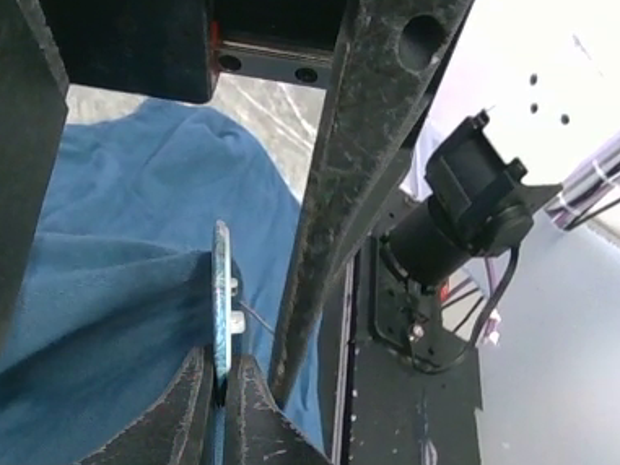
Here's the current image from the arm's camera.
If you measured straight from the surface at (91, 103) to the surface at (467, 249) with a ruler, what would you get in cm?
31.1
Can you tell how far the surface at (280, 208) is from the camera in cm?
51.6
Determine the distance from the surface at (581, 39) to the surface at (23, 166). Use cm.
37.0
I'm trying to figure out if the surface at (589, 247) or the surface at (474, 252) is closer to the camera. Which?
surface at (474, 252)
